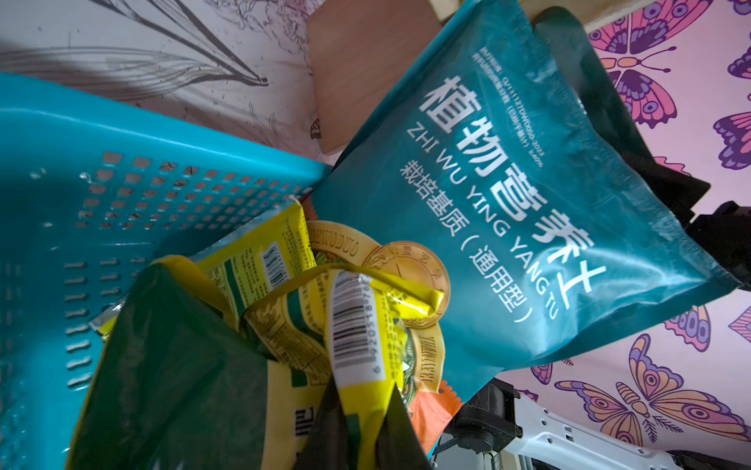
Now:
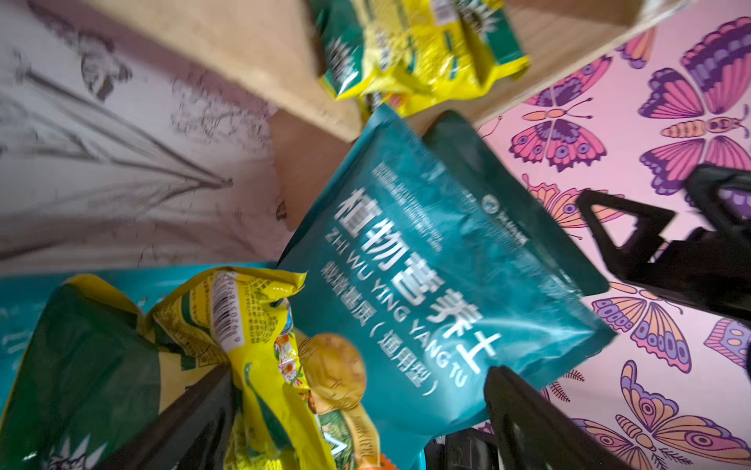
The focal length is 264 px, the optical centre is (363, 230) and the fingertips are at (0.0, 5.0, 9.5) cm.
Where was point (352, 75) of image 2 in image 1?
out of view
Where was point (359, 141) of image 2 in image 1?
[455, 18]
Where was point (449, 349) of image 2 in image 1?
[549, 276]
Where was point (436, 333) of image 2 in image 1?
[540, 255]
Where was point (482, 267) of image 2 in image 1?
[592, 191]
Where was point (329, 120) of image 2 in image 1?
out of view
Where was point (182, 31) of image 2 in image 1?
out of view
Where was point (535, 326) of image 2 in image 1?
[647, 264]
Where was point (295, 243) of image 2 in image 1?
[361, 140]
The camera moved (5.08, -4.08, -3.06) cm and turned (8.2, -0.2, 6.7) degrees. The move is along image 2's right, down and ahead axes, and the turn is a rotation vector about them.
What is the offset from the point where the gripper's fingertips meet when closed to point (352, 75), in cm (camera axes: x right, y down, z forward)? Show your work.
Same point in image 1: out of view, so can't triangulate
Depth by eye ~ 20.0 cm
Right of the camera ~ -0.9 cm
Down from the camera ~ -11.0 cm
From the fingertips = (right, down, depth) - fingertips = (-0.9, -11.0, 20.0) - (0.0, 5.0, 9.5) = (-0.9, -16.0, 10.5) cm
Between the fingers? no
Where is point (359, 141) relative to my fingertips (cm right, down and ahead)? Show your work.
Same point in image 1: (455, 18)
Lens distortion: small
Without the rotation = (455, 18) rotated by (-8.2, 0.2, -6.7) degrees = (426, 66)
Shift in y = 66 - 141 = -75 px
Pixels from centre = 66 - 230 = -164 px
Depth = (focal length * move down - pixels from centre * move ahead) / shift = (264 * (-4.08) - (-164) * (-3.06)) / (-75) = (-1077.12 - 501.84) / (-75) = -1578.96 / (-75) = 21.1 cm
Right of the camera ~ -0.3 cm
Down from the camera ~ -6.7 cm
From the fingertips = (right, down, depth) - fingertips = (-0.3, -6.7, 21.1) - (0.0, 5.0, 9.5) = (-0.3, -11.7, 11.6) cm
Between the fingers? no
